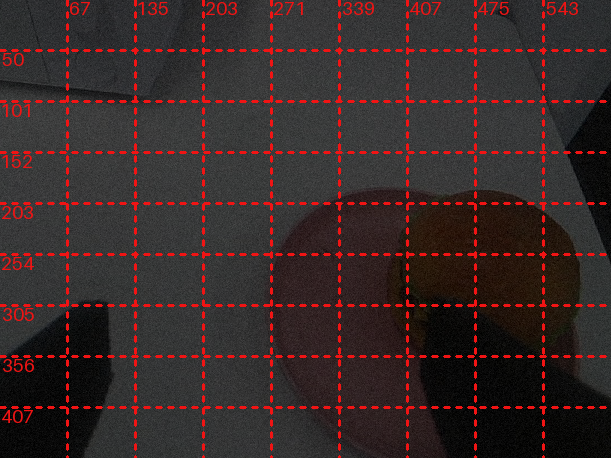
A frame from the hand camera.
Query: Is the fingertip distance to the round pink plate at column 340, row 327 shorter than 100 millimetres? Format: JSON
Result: {"answer": false}
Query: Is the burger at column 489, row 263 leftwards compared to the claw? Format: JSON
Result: {"answer": false}
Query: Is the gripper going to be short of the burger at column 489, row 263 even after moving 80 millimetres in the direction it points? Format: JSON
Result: {"answer": true}
